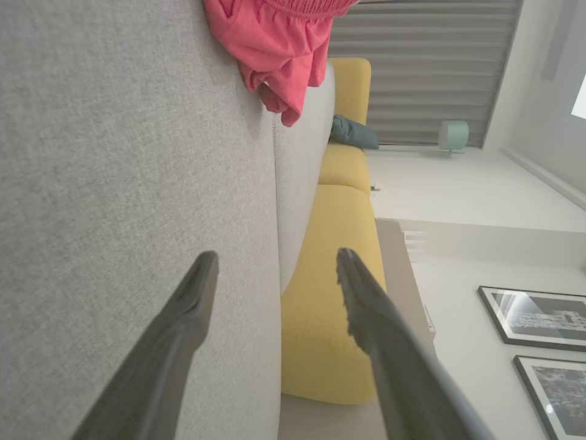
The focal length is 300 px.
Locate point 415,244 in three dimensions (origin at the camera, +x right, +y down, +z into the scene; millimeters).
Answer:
(847, 169, 2109)

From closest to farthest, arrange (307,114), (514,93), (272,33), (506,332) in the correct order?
(272,33) → (307,114) → (506,332) → (514,93)

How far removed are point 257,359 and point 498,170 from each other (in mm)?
3381

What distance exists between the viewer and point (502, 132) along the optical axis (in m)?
3.503

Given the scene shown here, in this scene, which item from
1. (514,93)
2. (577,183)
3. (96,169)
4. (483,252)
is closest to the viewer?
(96,169)

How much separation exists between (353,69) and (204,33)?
285.6cm

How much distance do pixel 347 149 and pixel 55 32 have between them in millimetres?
2423

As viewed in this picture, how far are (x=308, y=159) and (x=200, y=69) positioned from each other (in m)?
0.735

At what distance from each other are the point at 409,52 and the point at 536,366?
3218 millimetres

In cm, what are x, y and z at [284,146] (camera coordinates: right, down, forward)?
(-2.0, -15.7, 65.2)

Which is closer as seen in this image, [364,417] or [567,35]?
[364,417]

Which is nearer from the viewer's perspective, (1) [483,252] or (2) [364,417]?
(2) [364,417]

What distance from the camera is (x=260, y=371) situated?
37.9cm

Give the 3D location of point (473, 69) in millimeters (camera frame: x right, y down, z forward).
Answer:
(1961, -1634, 3351)

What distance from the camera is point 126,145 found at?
0.131 m

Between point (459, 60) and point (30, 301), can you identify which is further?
point (459, 60)

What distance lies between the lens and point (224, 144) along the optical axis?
0.228m

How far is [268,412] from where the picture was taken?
1.458ft

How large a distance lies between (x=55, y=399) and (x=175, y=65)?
16.8 cm

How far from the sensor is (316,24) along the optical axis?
0.225m

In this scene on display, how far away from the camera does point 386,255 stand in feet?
5.700

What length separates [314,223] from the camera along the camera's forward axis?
1.351 meters

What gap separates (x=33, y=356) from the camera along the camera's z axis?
9.8 centimetres
